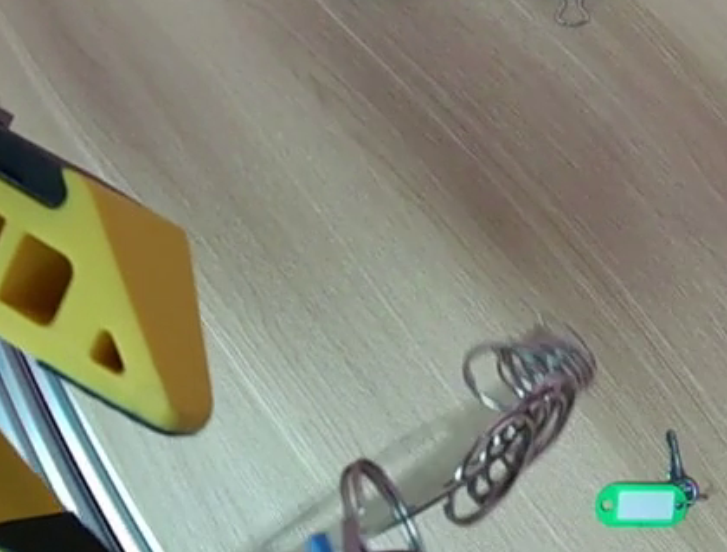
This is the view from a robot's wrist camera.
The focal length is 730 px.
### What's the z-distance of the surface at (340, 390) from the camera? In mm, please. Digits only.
387

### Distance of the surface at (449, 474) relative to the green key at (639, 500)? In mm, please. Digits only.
100

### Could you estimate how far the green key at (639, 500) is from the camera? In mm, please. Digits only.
332

